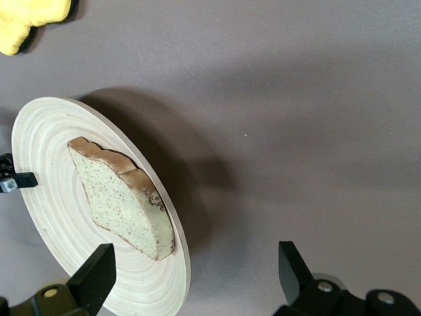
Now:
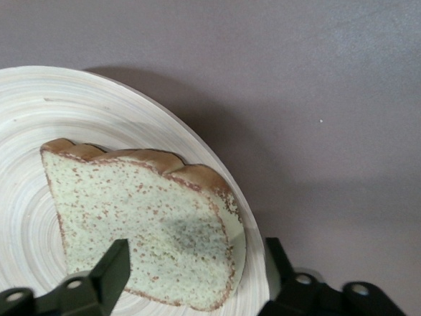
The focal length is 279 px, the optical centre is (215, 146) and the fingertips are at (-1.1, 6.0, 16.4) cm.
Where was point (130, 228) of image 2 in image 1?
[113, 200]
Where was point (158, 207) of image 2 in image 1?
[120, 192]
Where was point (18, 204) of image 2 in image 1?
[68, 171]
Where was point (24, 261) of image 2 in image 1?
[76, 206]
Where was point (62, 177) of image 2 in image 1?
[79, 163]
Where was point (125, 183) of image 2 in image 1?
[104, 174]
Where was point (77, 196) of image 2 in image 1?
[87, 175]
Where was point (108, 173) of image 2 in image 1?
[97, 166]
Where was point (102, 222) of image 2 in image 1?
[101, 194]
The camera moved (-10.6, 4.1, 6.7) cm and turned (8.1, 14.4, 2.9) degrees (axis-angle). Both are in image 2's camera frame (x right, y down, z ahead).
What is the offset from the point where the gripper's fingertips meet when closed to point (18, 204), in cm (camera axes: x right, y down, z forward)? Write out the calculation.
Same point in image 1: (68, 171)
Lens distortion: small
Without the rotation = (68, 171) rotated by (-8.1, -14.4, -2.9) degrees = (-41, 232)
Disparity in x = -41 - 18 = -59 px
Pixels from centre = -41 - 215 = -256 px
Depth = (focal length · move right - pixels from centre · move ahead) / disparity = (279 · (-10.6) - (-256) · 6.7) / (-59) = (-2957.4 - (-1715.2)) / (-59) = -1242.2 / (-59) = 21.1 cm
Right of the camera ≈ -15.2 cm
Down from the camera ≈ 4.4 cm
Offset = (right, down, depth) - fingertips = (-15.2, 4.4, 21.1) - (-1.1, 6.0, 16.4) = (-14.1, -1.6, 4.7) cm
Would the fingertips close on that exact spot? no
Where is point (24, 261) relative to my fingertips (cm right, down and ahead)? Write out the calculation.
Same point in image 1: (76, 206)
Lens distortion: small
Without the rotation = (76, 206) rotated by (-8.1, -14.4, -2.9) degrees = (-32, 276)
Disparity in x = -32 - 24 = -56 px
Pixels from centre = -32 - 215 = -247 px
Depth = (focal length · move right - pixels from centre · move ahead) / disparity = (279 · (-10.6) - (-247) · 6.7) / (-56) = (-2957.4 - (-1654.9)) / (-56) = -1302.5 / (-56) = 23.3 cm
Right of the camera ≈ -16.1 cm
Down from the camera ≈ 9.8 cm
Offset = (right, down, depth) - fingertips = (-16.1, 9.8, 23.3) - (-1.1, 6.0, 16.4) = (-15.0, 3.8, 6.9) cm
Would the fingertips close on that exact spot? no
